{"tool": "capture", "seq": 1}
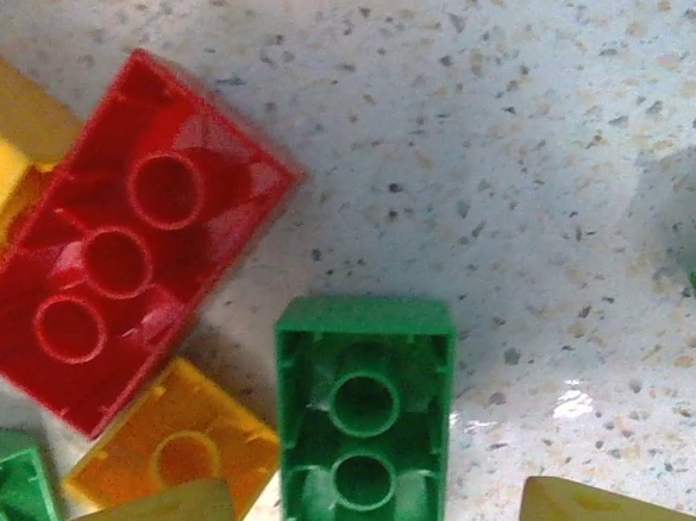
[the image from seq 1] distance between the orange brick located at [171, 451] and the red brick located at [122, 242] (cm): 4.6
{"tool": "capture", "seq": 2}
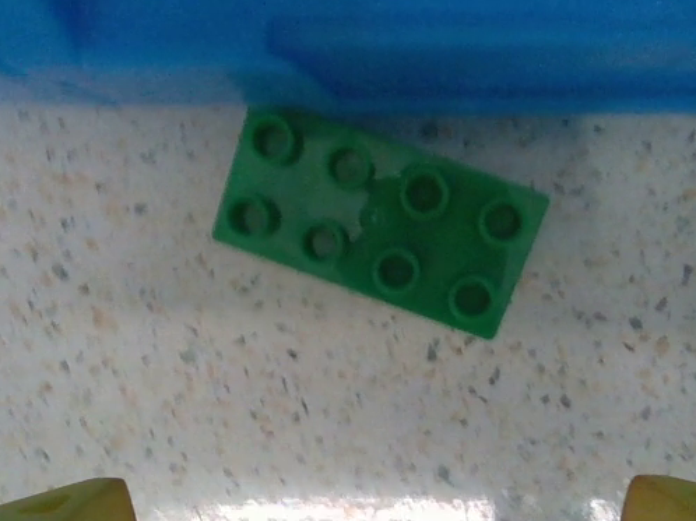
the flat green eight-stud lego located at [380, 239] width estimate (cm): 3.1
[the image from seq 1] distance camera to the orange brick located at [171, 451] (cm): 11.5
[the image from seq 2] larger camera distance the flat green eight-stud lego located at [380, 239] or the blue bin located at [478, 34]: flat green eight-stud lego
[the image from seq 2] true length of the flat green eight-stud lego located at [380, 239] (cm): 6.3
